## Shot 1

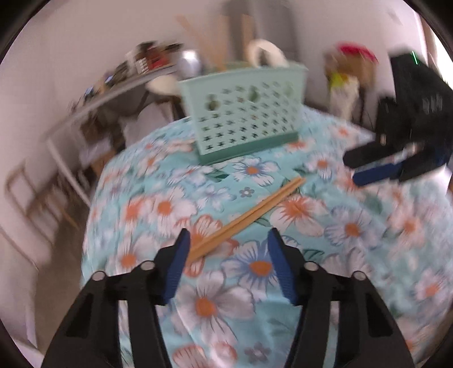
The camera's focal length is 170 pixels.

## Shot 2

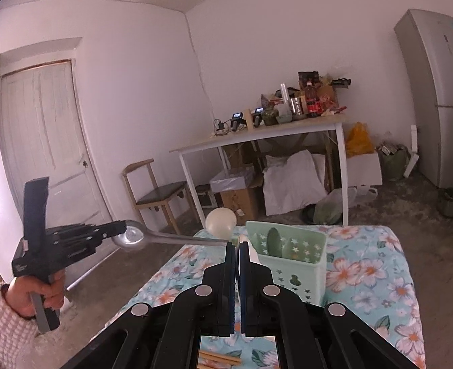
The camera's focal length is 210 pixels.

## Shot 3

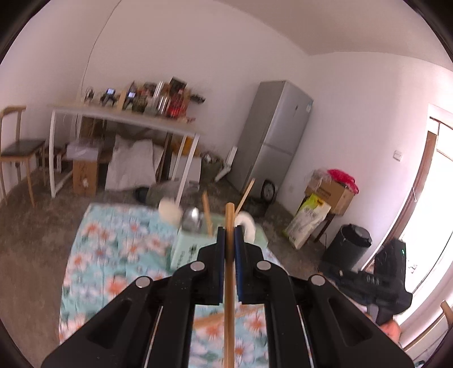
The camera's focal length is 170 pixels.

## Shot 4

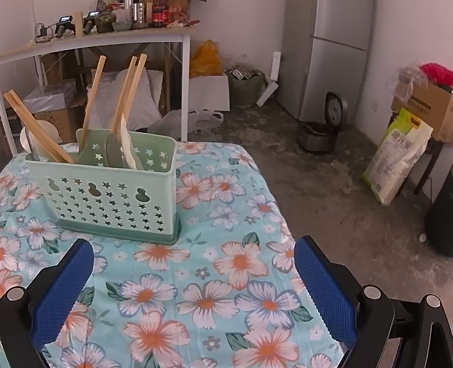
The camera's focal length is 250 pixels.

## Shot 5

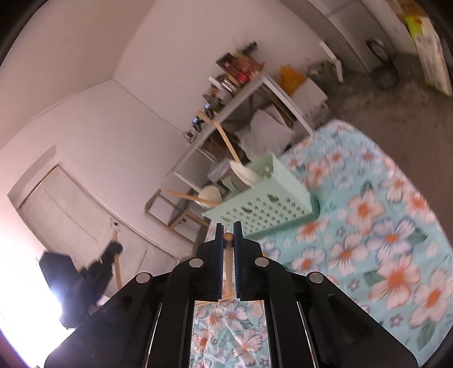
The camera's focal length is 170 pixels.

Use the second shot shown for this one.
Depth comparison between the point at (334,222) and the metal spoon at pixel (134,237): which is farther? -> the point at (334,222)
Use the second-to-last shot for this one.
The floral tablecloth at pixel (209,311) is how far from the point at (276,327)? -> 3.1 inches
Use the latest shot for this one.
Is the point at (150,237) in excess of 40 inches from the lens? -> yes
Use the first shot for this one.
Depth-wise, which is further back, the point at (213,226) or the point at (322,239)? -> the point at (213,226)
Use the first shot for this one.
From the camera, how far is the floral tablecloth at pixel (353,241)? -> 5.1 inches
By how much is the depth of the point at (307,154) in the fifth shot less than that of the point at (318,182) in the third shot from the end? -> 49.2 inches
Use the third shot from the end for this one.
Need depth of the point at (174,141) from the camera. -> 78.9 inches
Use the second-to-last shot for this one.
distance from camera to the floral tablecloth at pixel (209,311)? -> 10.2 inches
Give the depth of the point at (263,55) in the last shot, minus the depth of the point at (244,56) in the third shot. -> -11.3 inches
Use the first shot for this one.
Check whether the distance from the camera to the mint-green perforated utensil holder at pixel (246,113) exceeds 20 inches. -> no
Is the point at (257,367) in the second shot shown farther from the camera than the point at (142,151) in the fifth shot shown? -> no
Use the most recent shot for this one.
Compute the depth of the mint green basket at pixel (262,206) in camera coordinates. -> 11.6 inches
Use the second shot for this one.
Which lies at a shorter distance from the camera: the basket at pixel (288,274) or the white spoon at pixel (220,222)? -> the basket
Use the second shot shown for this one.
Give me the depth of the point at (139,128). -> 75.8 inches
